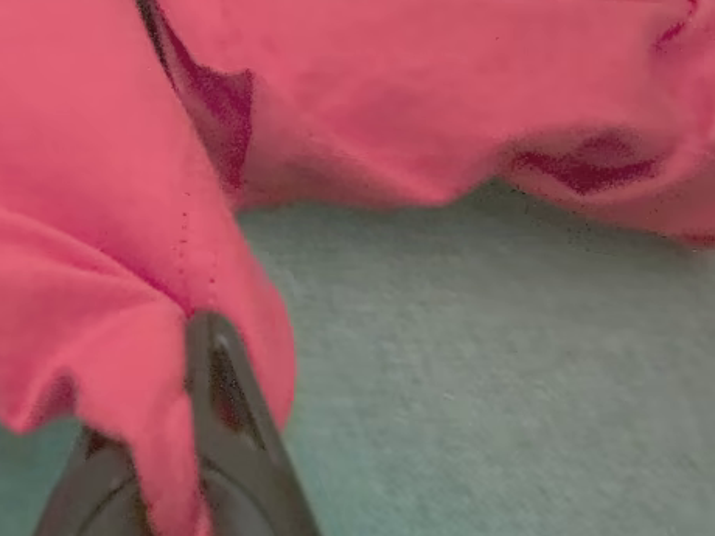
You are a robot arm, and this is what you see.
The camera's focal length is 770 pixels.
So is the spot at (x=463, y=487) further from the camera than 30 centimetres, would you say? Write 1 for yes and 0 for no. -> 0
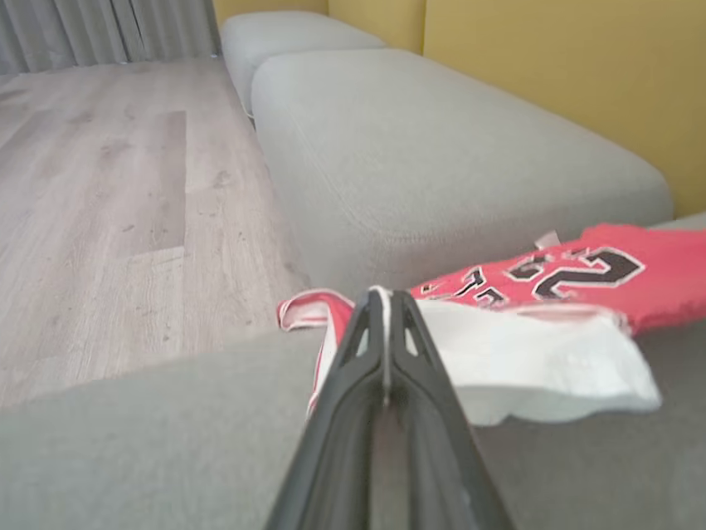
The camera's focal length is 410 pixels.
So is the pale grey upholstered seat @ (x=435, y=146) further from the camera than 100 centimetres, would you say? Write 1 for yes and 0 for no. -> 0
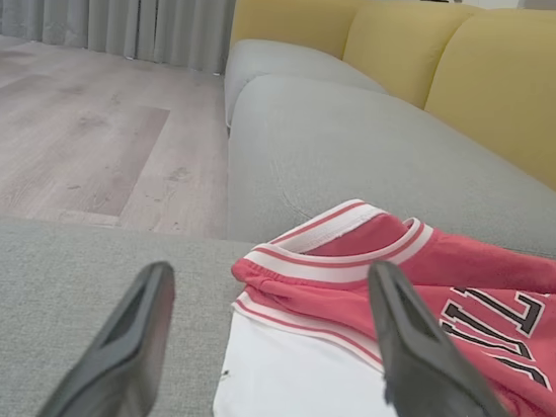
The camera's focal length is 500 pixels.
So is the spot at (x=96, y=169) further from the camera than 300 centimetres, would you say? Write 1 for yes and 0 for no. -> 0
